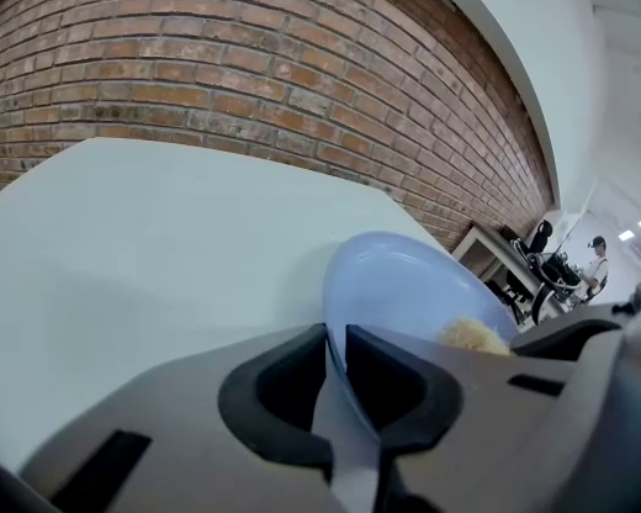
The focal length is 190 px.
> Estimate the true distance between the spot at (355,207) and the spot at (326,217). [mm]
~102 mm.
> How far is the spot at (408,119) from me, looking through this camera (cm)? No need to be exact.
~48 cm.
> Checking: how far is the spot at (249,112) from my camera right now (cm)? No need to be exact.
~39 cm.
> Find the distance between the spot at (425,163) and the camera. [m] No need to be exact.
~0.61 m.
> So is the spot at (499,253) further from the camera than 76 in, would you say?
Nope.
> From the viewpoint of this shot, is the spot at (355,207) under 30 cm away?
Nope.
